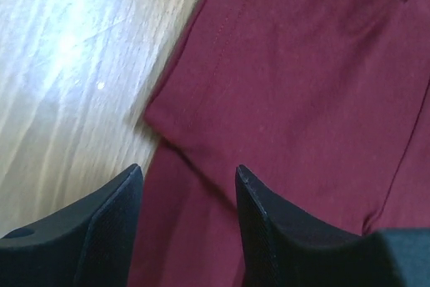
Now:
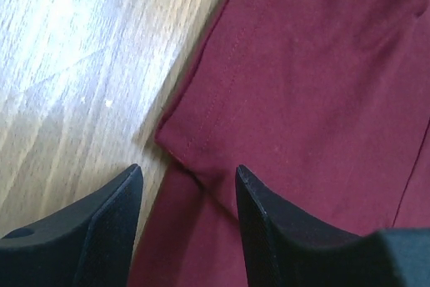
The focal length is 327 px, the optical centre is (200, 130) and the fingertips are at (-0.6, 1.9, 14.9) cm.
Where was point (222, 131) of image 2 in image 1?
[207, 111]
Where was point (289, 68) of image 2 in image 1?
[274, 52]
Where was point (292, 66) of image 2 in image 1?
[276, 50]
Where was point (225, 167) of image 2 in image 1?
[211, 144]
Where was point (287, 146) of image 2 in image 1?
[272, 126]
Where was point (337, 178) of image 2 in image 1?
[322, 157]
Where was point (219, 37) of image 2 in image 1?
[203, 23]
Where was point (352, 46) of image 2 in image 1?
[338, 31]
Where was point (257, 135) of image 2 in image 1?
[242, 115]
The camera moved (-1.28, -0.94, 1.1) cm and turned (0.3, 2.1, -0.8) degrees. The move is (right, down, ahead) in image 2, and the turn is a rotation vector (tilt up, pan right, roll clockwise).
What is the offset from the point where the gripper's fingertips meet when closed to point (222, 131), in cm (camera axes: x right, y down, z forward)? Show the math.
In image 1: (207, 111)
Lens distortion: small
Without the rotation = (207, 111) rotated by (-0.3, -2.1, 0.8) degrees = (195, 113)
Shift in x = 195 − 222 = -27 px
Pixels from centre = 195 − 200 = -5 px
Depth = (focal length × move right − pixels from centre × move ahead) / shift = (327 × (-1.28) − (-5) × 1.1) / (-27) = (-418.56 − (-5.5)) / (-27) = -413.06 / (-27) = 15.3 cm
Right of the camera = (x − centre x) × depth / focal length = (222 − 200) × 15.3 / 327 = 1.0 cm
Down from the camera = (y − centre y) × depth / focal length = (131 − 130) × 15.3 / 327 = 0.0 cm
From the fingertips = (right, down, depth) − fingertips = (1.0, 0.0, 15.3) − (-0.6, 1.9, 14.9) = (1.6, -1.9, 0.4) cm
Between the fingers? no
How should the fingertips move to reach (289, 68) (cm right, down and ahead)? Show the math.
In image 1: (274, 52)
Lens distortion: small
Without the rotation = (274, 52) rotated by (-0.3, -2.1, 0.8) degrees = (262, 55)
Shift in x = 262 − 289 = -27 px
Pixels from centre = 262 − 200 = 62 px
Depth = (focal length × move right − pixels from centre × move ahead) / shift = (327 × (-1.28) − 62 × 1.1) / (-27) = (-418.56 − 68.2) / (-27) = -486.76 / (-27) = 18.0 cm
Right of the camera = (x − centre x) × depth / focal length = (289 − 200) × 18.0 / 327 = 4.9 cm
Down from the camera = (y − centre y) × depth / focal length = (68 − 130) × 18.0 / 327 = -3.4 cm
From the fingertips = (right, down, depth) − fingertips = (4.9, -3.4, 18.0) − (-0.6, 1.9, 14.9) = (5.5, -5.3, 3.1) cm
Between the fingers? no
